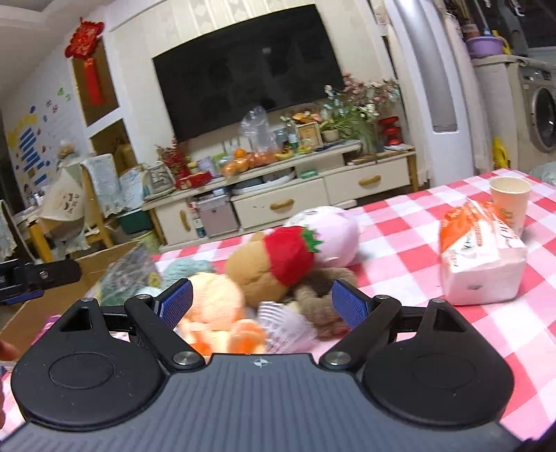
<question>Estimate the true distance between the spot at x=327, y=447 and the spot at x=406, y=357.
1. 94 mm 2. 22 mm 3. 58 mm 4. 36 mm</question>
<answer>4</answer>
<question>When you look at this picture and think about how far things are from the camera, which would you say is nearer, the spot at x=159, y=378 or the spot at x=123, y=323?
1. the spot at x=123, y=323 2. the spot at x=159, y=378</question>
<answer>2</answer>
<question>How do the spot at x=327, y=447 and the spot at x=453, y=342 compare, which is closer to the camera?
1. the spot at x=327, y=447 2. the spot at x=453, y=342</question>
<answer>1</answer>
